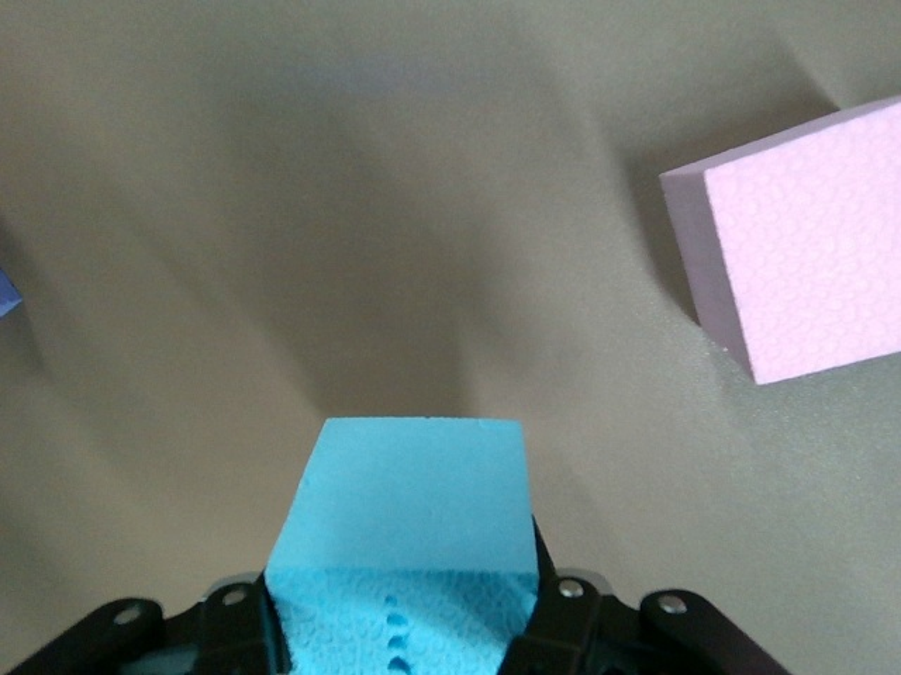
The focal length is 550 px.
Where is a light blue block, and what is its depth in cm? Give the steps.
Location: (401, 570)
Endpoints: (275, 546), (534, 546)
Size in the image = 534 - 275 = 259 px
Physical size ≈ 5.6 cm
Distance from the camera = focal length · physical size / size in the image = 550 · 5.6 / 259 = 11.9 cm
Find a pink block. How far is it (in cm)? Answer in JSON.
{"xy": [786, 221], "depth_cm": 13.4}
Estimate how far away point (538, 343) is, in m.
0.22
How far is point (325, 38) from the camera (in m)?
0.20
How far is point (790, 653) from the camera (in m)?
0.24
